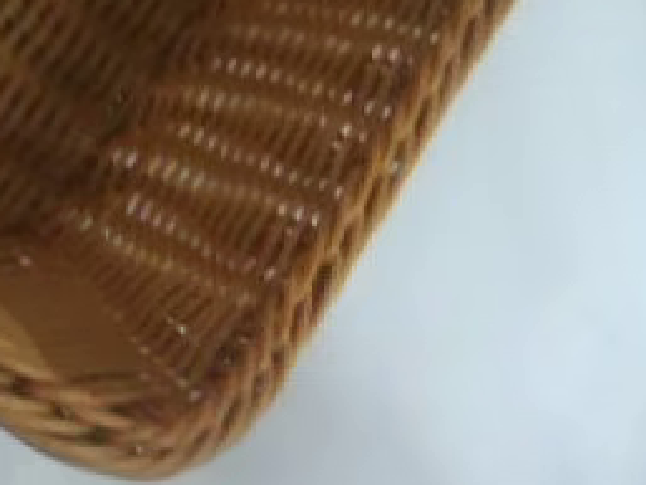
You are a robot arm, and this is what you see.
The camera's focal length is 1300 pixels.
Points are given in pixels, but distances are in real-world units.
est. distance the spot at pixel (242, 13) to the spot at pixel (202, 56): 1.6cm
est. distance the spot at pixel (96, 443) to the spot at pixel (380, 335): 18.3cm
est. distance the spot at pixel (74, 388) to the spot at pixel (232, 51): 12.4cm
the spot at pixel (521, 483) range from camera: 47.5cm
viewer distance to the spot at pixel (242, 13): 35.4cm
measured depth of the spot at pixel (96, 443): 25.7cm
